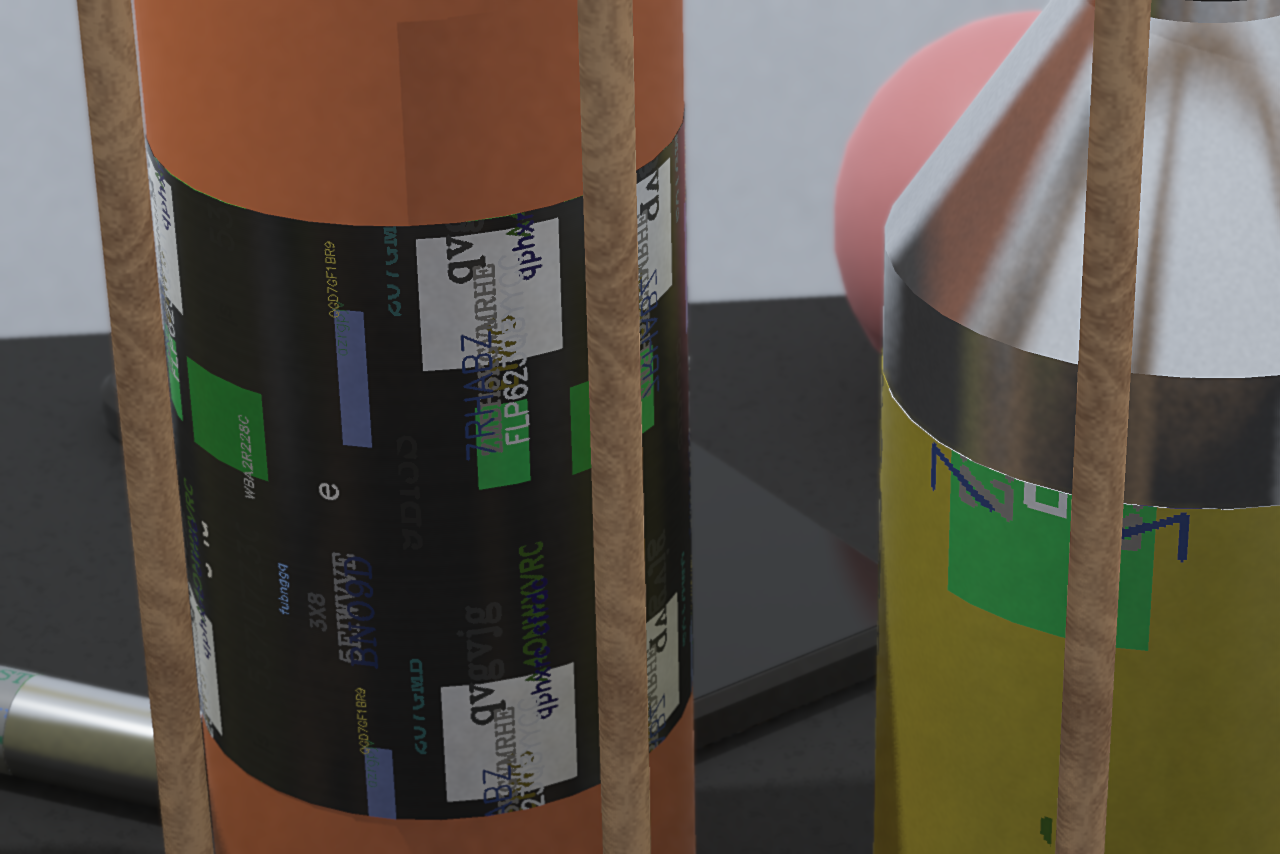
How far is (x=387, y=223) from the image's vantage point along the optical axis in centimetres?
35.7

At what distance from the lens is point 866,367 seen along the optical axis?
1.885 feet

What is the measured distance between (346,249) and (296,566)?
0.135 feet

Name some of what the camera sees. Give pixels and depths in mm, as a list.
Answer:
- battery [78,737]: 461 mm

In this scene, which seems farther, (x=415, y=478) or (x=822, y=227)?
(x=822, y=227)

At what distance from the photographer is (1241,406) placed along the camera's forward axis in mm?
345

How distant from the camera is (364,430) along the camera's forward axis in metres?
0.369

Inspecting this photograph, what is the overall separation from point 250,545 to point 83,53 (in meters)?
0.077

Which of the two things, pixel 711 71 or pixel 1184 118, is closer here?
pixel 1184 118

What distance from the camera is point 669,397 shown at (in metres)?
0.388

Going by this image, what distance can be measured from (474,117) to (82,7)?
47 millimetres

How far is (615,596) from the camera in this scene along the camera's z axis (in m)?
0.346

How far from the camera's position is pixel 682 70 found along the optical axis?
1.240ft

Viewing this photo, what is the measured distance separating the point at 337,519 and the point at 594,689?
0.038 m

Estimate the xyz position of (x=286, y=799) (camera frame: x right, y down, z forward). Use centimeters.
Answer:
(-4.1, 4.3, 39.8)

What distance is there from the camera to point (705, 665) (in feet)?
1.572

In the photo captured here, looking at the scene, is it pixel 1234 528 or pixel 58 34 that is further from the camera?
pixel 58 34

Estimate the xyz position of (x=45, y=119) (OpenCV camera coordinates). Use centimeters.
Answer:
(-14.9, -7.7, 85.9)
